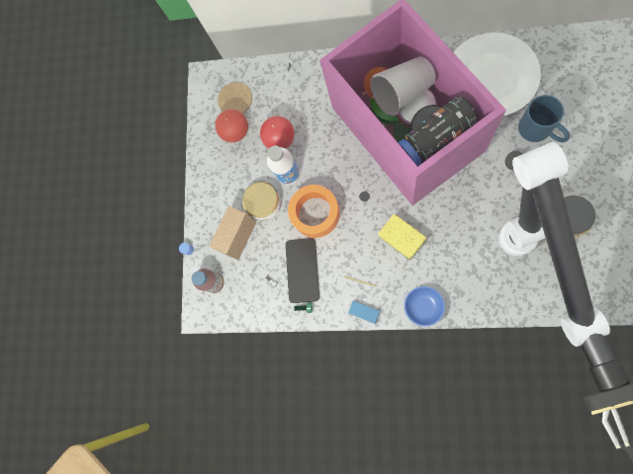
* **3D dist the mug located at (543, 115) to the phone located at (302, 271):** 626 millimetres
* **the bowl located at (424, 306) camera depth:** 1122 millimetres
* **the spot at pixel (427, 112) distance to camera:** 1072 millimetres
* **camera-to-mug located at (543, 115) distance:** 1162 millimetres
* **depth excess of the spot at pixel (110, 446) over the phone located at (302, 271):** 860 millimetres
* **true distance the bowl located at (424, 306) to the spot at pixel (110, 446):** 1521 millimetres
